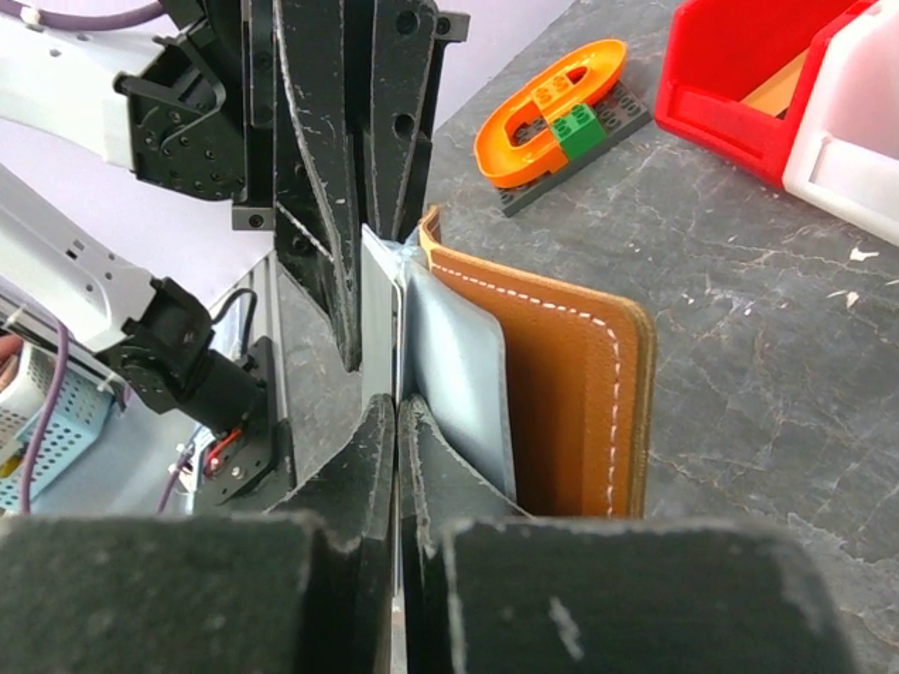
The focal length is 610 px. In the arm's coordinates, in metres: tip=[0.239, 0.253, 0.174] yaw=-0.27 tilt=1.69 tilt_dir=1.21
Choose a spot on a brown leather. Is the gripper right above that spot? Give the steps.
Brown leather: pixel (580, 334)
Where the gripper would land: (660, 630)
Gap right in the image ~ 0.051 m (as if seen from straight overhead; perspective puts the point's pixel left of the landing spot)
Gap up in the image ~ -0.021 m (as if seen from straight overhead; perspective puts the point's pixel above the landing spot)
Image right, in the arm's axes = (cos(yaw), sin(yaw)) = (cos(-0.27), sin(-0.27)) = (0.964, -0.267)
Image up, in the arm's axes = (-sin(yaw), cos(yaw)) = (0.267, 0.964)
Move = gap right * image right + gap up * image up = 0.051 * (0.964, -0.267) + (-0.021) * (0.267, 0.964) = (0.044, -0.034) m
New position = tip + move = (0.239, 0.253) + (0.044, -0.034) = (0.283, 0.219) m
Length of the move = sqrt(0.044**2 + (-0.034)**2) = 0.056 m
Lined up (within 0.02 m)? 0.056 >= 0.02, so no
